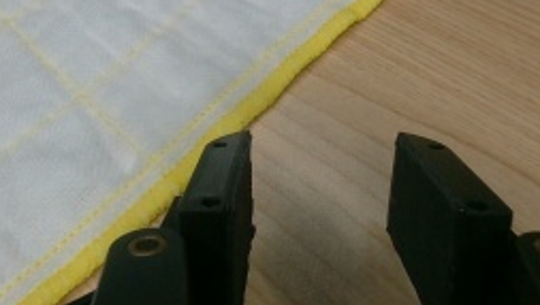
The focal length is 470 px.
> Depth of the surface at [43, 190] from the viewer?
12.9 centimetres.
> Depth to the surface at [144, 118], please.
13.9 centimetres.
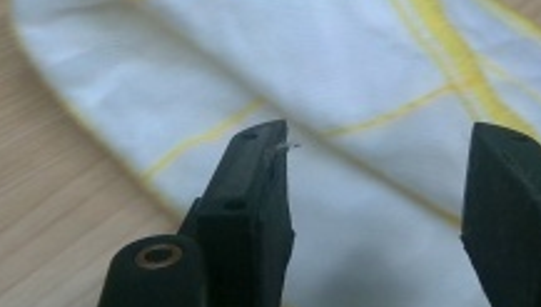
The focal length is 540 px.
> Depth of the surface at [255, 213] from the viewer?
7.5 centimetres.
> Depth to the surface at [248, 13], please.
14.2 centimetres.
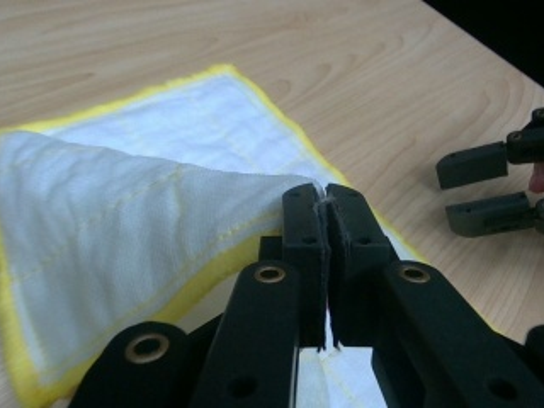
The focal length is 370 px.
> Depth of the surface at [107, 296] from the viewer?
14.0 centimetres.
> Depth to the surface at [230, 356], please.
5.4 centimetres.
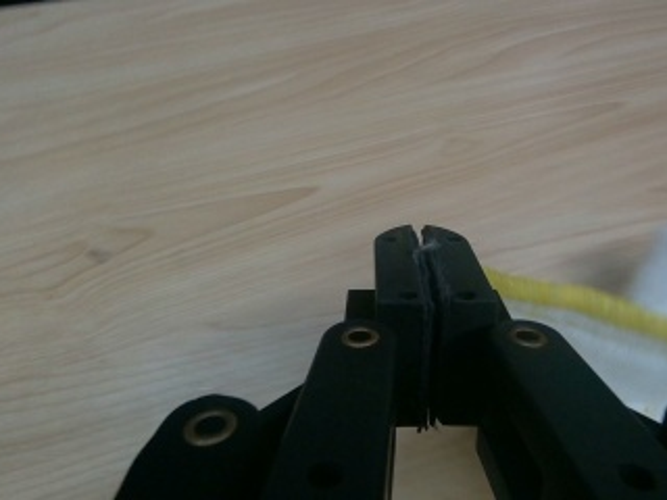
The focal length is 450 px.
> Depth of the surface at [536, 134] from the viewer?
22.3 centimetres.
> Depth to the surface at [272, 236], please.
19.4 centimetres.
